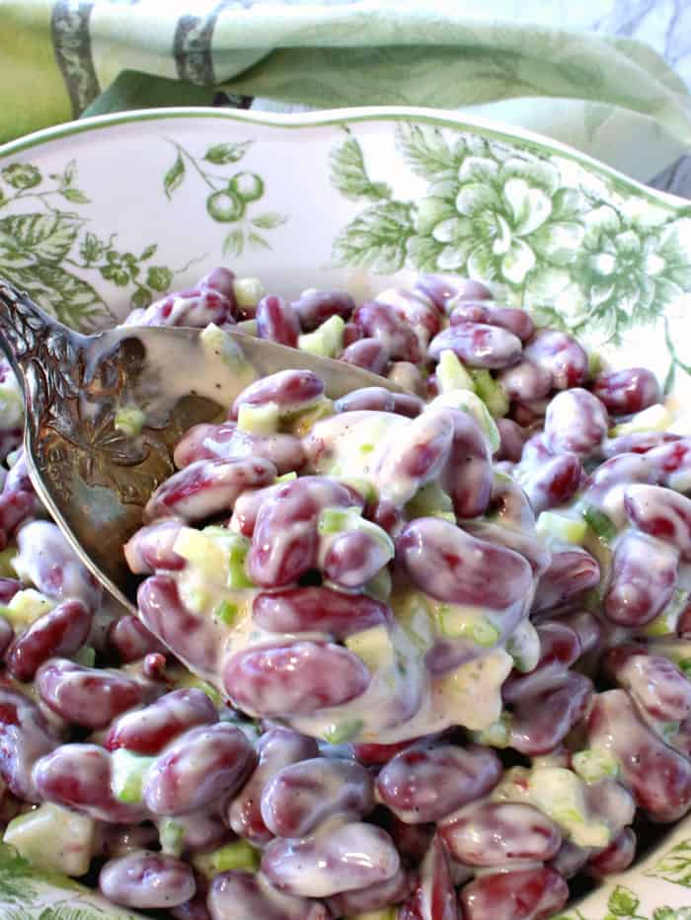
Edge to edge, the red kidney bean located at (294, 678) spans 0.8 cm.
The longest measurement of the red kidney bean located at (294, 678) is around 1.8 cm.
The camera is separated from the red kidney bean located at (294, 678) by 19.8 cm.
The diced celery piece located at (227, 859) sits 21.6 cm from the camera.
